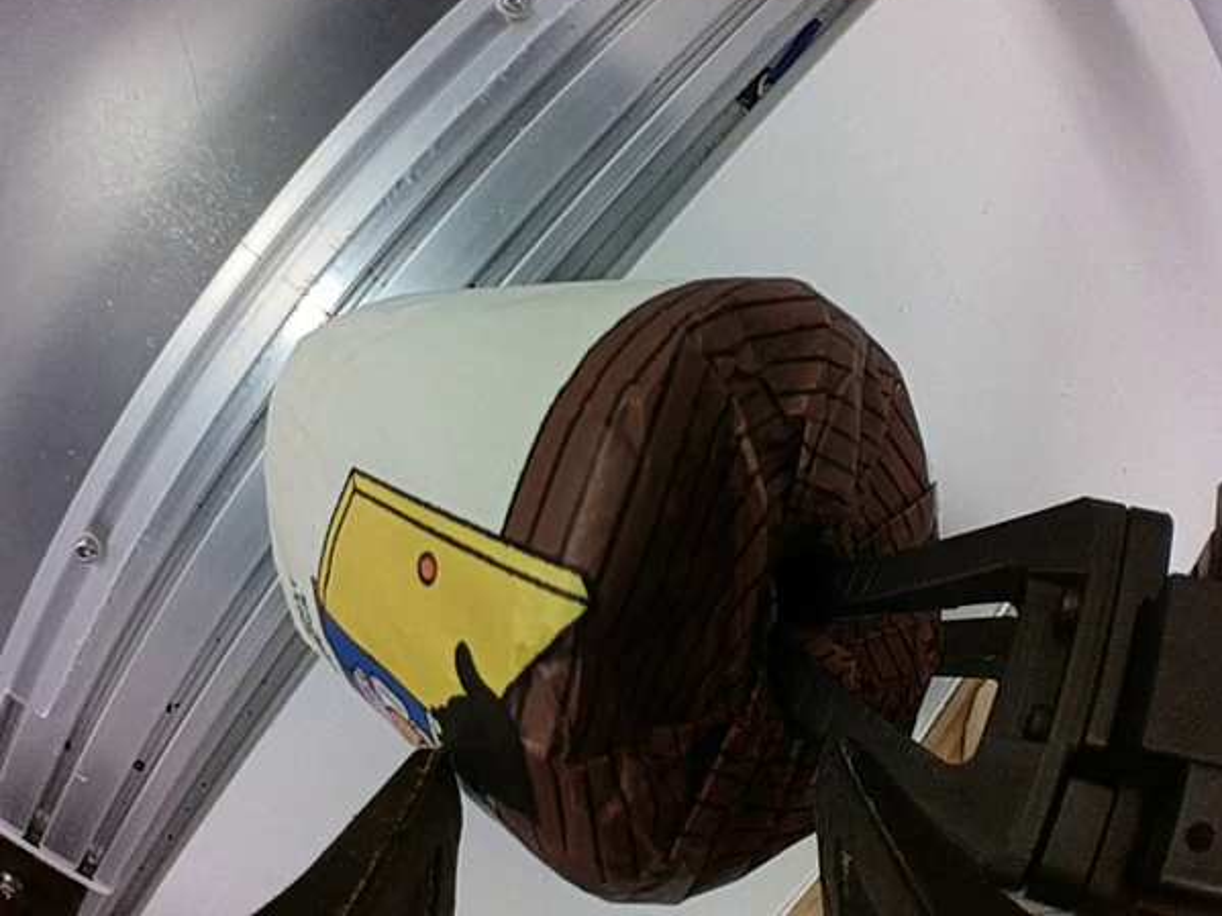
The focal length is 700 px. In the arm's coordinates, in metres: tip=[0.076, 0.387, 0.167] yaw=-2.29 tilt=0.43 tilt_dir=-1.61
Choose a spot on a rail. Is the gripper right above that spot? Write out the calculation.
Rail: pixel (309, 304)
Spot straight below the gripper: (634, 785)
Error right in the image ≈ -0.054 m
Error up in the image ≈ 0.071 m
Image right, in the arm's axes = (cos(yaw), sin(yaw)) = (cos(-2.29), sin(-2.29)) = (-0.659, -0.752)
Image up, in the arm's axes = (-sin(yaw), cos(yaw)) = (0.752, -0.659)
Move = error right · image right + error up · image up = -0.054 · (-0.659, -0.752) + 0.071 · (0.752, -0.659) = (0.089, -0.006) m
Goal = tip + move = (0.076, 0.387) + (0.089, -0.006) = (0.165, 0.381) m
Length of the move = √(0.089² + (-0.006)²) = 0.089 m
Lined up (within 0.02 m)? 0.089 ≥ 0.02, so no
